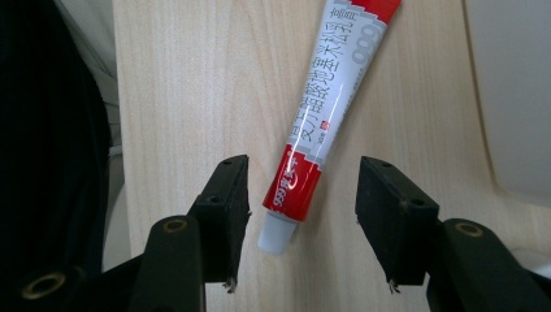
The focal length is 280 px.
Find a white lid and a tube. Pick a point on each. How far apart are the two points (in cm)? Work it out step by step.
White lid: pixel (278, 229), depth ≈ 12.5 cm
Tube: pixel (356, 18), depth ≈ 12.6 cm
Difference across the image ≈ 10.0 cm
Depth difference = 12.6 - 12.5 = 0.1 cm
Straight-line distance = sqrt(difference across the image^2 + depth difference^2) = sqrt(10.0^2 + 0.1^2) = 10.0 cm
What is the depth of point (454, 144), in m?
0.136
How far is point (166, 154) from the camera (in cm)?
14.9
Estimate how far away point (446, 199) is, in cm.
13.6
